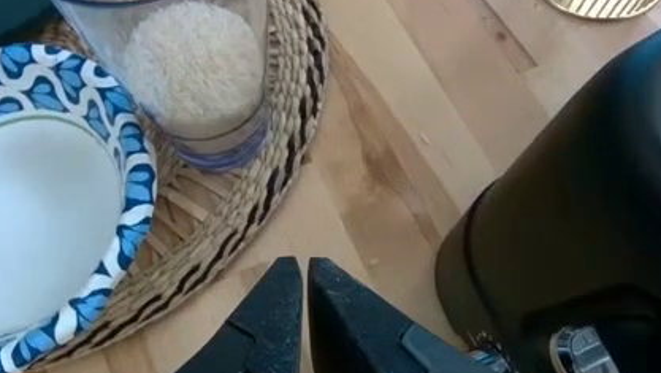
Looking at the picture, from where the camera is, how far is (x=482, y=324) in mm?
214

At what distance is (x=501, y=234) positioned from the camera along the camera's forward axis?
18.2 cm

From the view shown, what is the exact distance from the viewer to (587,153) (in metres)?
0.129

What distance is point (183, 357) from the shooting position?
0.251m

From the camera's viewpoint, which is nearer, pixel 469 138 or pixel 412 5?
pixel 469 138

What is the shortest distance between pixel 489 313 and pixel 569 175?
0.085m

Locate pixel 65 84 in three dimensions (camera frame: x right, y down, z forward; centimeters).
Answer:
(-14.6, -5.6, 26.9)

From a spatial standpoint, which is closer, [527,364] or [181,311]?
[527,364]

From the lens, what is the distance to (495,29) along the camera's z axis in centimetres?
33.0

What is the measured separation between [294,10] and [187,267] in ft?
0.582

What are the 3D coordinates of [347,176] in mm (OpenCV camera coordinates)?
(9, -5, 291)

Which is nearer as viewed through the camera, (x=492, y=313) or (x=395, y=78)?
(x=492, y=313)

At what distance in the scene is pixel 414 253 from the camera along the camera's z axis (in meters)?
0.273

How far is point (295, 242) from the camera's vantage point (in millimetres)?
275

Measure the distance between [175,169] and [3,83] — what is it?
109 mm

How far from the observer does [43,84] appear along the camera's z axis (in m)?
0.273

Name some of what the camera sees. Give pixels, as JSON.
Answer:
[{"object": "small clear glass", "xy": [171, 34]}]

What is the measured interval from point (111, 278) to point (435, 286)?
0.516ft
